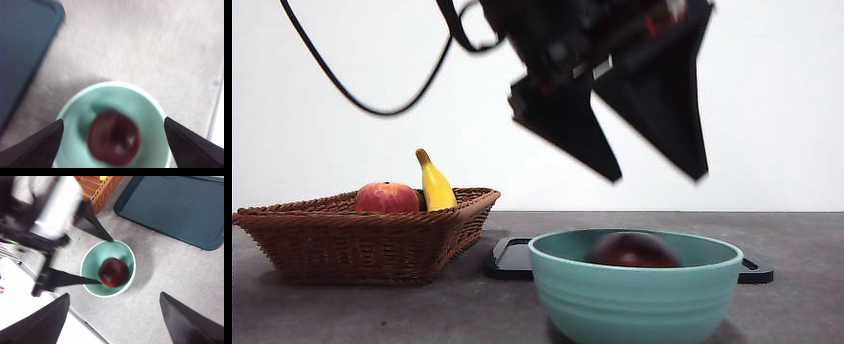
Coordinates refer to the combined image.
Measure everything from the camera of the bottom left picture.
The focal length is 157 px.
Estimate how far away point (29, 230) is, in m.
0.189
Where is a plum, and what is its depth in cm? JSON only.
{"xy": [113, 272], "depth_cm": 29.8}
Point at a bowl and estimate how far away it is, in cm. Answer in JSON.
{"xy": [92, 255], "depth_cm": 35.0}
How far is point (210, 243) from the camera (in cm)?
30.5
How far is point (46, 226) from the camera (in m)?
0.180
